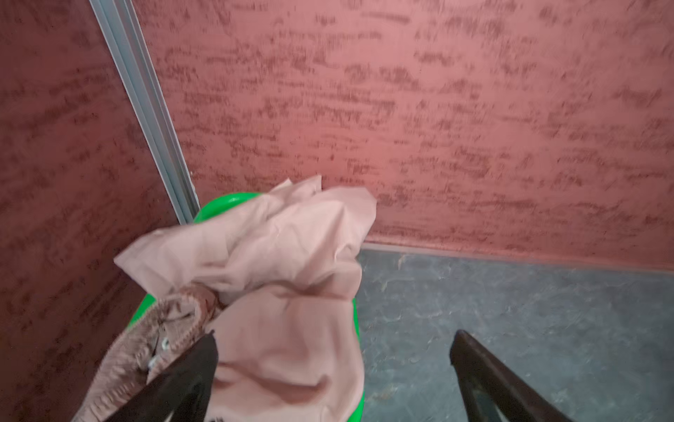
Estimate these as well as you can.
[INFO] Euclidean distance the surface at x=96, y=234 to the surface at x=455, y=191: 23.2 inches.
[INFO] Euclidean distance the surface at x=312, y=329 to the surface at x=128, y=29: 17.6 inches.
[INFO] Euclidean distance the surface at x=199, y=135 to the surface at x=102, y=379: 13.6 inches.
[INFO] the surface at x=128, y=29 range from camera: 12.9 inches.
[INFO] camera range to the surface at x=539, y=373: 14.1 inches.
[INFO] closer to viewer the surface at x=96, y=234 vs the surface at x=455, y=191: The surface at x=96, y=234.
